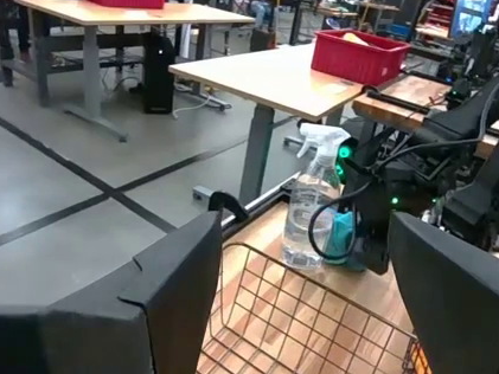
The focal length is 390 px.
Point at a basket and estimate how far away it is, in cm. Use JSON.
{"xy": [369, 65], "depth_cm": 206.0}
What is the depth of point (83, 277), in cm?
172.1
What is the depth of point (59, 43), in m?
3.035
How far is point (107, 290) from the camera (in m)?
0.063
